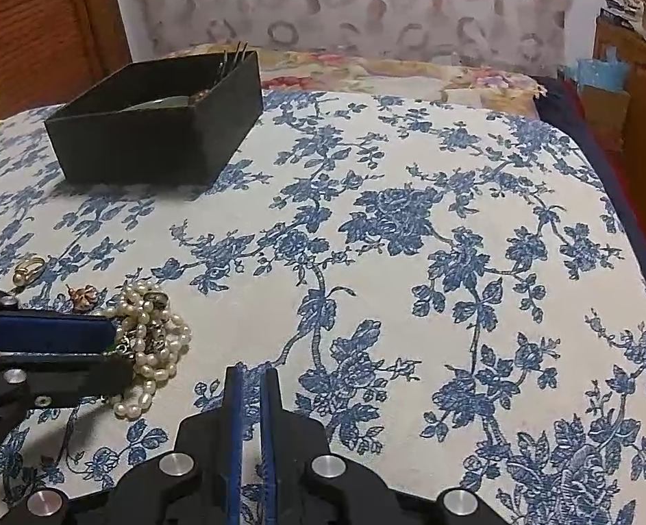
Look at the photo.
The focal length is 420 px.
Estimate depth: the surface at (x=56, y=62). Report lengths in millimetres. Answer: 1000 mm
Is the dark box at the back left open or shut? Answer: Open at the top
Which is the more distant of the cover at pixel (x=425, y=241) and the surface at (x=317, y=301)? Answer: the cover at pixel (x=425, y=241)
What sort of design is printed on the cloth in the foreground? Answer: It has blue flowers and leafy, winding stems on a white background.
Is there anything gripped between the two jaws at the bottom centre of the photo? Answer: No, nothing
